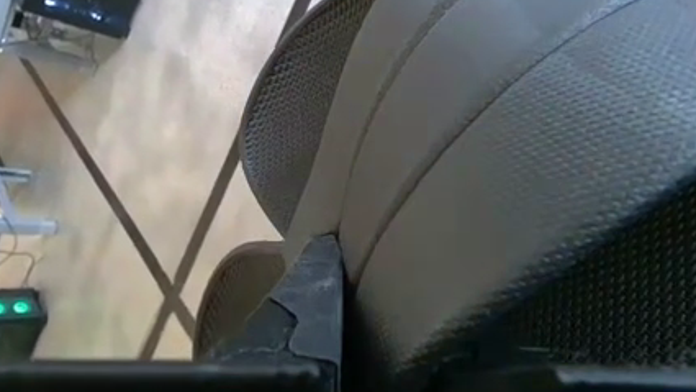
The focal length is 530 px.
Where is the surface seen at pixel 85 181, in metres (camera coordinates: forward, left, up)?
(2.758, 1.424, 0.078)

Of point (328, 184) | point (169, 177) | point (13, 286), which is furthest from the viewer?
point (13, 286)

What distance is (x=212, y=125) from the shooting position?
203.8cm

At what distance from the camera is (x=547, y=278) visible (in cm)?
6.4

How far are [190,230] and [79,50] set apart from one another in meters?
1.49

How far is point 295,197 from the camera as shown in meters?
0.14

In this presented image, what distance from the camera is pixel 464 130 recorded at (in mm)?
80

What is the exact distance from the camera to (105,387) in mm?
35

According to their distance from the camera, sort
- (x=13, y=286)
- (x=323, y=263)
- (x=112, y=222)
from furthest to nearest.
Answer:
(x=13, y=286) → (x=112, y=222) → (x=323, y=263)

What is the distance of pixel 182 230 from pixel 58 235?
1.30m

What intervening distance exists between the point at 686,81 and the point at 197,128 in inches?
84.98

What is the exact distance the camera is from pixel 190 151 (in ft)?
6.96

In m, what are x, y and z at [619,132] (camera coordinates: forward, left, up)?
(0.066, -0.032, 0.008)

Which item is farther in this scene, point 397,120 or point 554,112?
point 397,120

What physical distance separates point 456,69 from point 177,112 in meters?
2.27

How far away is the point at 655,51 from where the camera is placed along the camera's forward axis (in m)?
0.07

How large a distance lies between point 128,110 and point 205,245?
93.5 centimetres

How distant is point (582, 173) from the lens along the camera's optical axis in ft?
0.21

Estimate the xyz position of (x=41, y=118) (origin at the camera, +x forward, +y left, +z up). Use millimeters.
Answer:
(3267, 2003, 500)

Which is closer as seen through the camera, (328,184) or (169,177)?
(328,184)

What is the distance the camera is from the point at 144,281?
2.28 m

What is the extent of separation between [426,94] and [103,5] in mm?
2769

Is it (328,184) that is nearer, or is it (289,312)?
(289,312)
